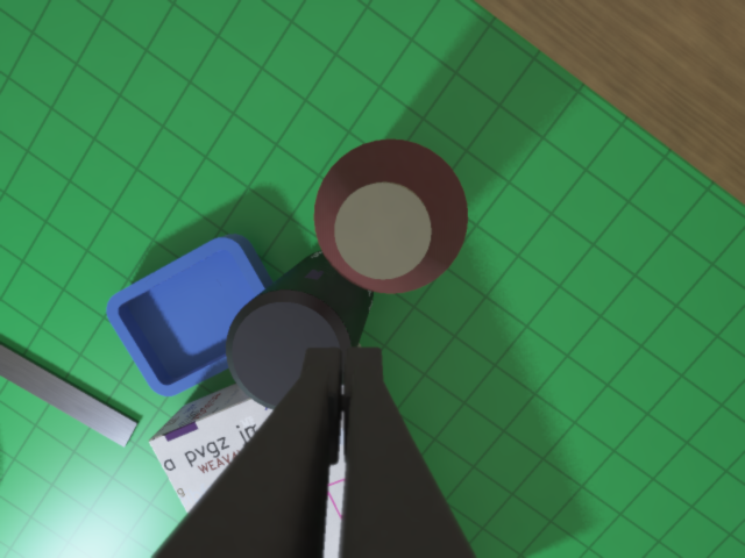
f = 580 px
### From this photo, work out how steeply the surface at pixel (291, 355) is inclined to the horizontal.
about 0 degrees

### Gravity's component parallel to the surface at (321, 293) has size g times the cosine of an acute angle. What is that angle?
about 1 degree

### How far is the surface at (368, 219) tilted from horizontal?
about 0 degrees

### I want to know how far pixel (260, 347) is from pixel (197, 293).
about 147mm

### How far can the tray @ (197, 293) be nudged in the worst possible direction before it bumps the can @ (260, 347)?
about 5mm

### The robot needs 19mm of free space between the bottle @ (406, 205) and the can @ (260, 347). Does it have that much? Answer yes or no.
no

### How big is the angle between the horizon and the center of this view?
about 79 degrees

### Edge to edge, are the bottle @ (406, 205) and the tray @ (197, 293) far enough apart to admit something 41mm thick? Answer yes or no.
yes

